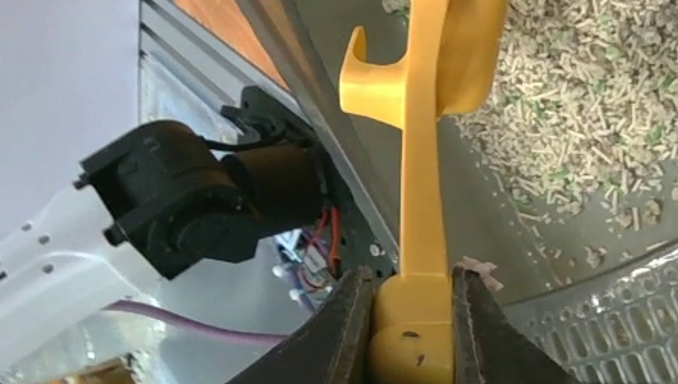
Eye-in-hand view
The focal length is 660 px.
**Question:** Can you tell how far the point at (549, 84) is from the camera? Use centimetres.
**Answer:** 29 cm

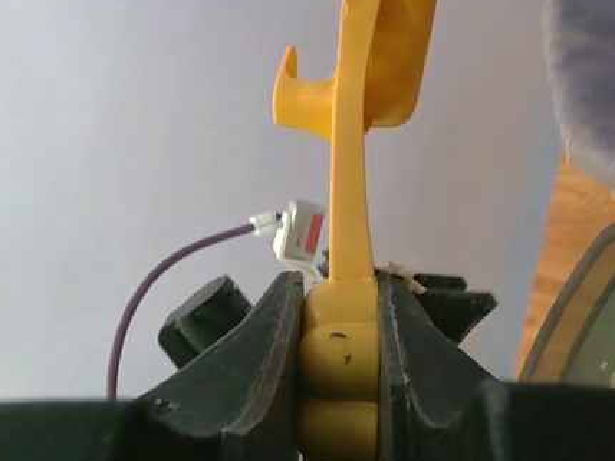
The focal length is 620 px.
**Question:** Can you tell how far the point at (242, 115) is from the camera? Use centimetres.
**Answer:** 82 cm

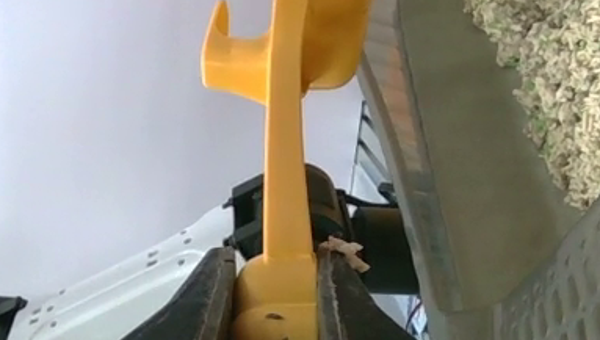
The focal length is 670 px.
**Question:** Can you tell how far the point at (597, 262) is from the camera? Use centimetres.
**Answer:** 20 cm

